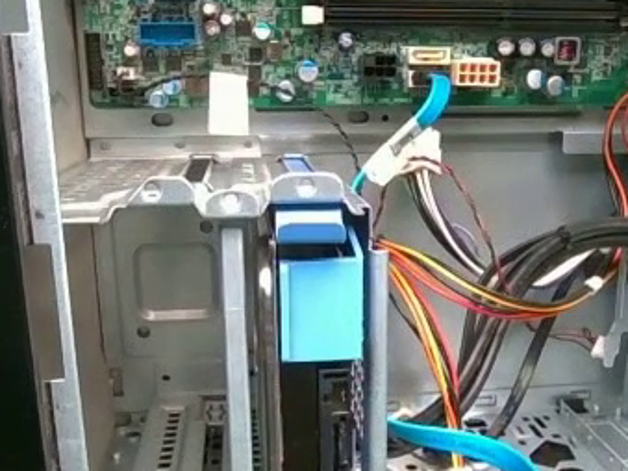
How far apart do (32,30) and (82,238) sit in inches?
6.43

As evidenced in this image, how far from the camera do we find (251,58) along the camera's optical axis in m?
0.306

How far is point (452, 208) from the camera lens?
0.339 metres

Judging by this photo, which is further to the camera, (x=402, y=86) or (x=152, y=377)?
(x=152, y=377)

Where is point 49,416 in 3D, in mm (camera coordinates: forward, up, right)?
(171, -42, -62)

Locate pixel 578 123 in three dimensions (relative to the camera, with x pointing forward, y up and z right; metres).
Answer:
(0.336, 0.051, 0.122)

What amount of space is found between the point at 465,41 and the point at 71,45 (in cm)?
16.1

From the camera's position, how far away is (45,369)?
16.8 centimetres

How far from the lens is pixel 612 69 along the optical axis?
1.055ft

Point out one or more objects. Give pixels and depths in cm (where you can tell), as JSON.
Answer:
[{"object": "disk", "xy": [312, 314], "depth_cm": 18.5}, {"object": "blue ribbon cable", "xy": [527, 470]}]

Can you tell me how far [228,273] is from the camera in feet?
0.600

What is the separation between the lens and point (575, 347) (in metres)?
0.363

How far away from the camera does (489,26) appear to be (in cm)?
30.8

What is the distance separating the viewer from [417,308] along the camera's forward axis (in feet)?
0.916

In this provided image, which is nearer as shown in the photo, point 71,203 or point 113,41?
point 71,203

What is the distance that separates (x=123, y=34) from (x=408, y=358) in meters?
0.191

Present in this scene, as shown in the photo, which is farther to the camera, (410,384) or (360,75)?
(410,384)

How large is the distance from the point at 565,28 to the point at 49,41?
20.8 cm
